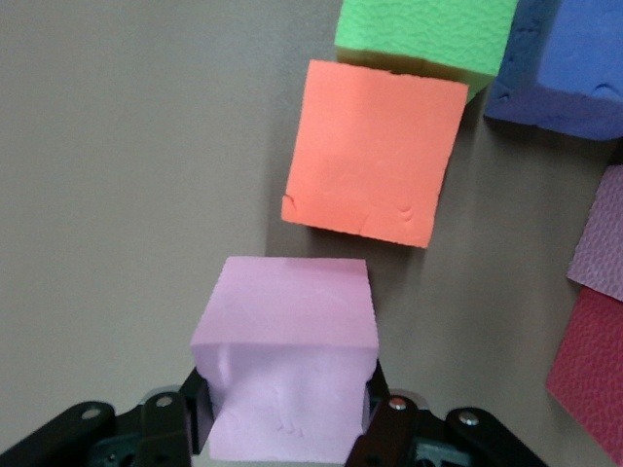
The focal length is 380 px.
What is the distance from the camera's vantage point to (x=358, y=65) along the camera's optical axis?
0.148 metres

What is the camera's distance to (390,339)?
0.689 ft

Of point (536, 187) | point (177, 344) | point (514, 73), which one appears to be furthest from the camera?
point (177, 344)

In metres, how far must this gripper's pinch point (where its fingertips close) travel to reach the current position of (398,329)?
0.073

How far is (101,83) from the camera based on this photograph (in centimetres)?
20.8

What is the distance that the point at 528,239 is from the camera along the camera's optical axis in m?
0.194

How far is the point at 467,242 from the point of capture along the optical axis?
0.198m

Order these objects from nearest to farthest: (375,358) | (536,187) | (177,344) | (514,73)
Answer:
(375,358), (514,73), (536,187), (177,344)

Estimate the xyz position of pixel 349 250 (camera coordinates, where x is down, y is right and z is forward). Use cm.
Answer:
(0.7, 1.9, 20.6)

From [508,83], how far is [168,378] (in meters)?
0.241

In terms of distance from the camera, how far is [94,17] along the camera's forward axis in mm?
204

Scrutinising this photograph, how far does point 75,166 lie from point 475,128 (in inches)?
8.76

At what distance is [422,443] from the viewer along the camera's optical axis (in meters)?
0.104

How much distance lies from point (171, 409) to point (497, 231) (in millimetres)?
170

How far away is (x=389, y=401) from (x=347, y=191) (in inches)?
2.96

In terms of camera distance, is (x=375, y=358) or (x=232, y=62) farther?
(x=232, y=62)

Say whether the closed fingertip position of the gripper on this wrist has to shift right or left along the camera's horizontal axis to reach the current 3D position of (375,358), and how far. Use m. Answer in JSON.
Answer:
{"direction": "right", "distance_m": 0.031}

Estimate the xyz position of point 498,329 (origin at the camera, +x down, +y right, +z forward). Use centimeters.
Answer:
(5.0, 9.9, 20.2)

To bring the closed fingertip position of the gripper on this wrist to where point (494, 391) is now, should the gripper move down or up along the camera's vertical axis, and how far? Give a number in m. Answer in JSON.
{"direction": "down", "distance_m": 0.023}

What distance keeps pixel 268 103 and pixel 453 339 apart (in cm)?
16.2

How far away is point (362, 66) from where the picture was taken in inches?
5.84

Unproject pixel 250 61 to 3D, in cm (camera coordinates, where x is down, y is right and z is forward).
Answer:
(-9.3, -3.4, 19.8)

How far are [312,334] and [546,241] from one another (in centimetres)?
13.9

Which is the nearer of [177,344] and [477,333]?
[477,333]

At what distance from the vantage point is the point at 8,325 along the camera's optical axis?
0.781 ft

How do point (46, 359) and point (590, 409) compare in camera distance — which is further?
point (46, 359)

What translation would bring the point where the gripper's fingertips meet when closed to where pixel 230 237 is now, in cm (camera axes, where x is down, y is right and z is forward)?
(-6.2, -3.7, 4.8)
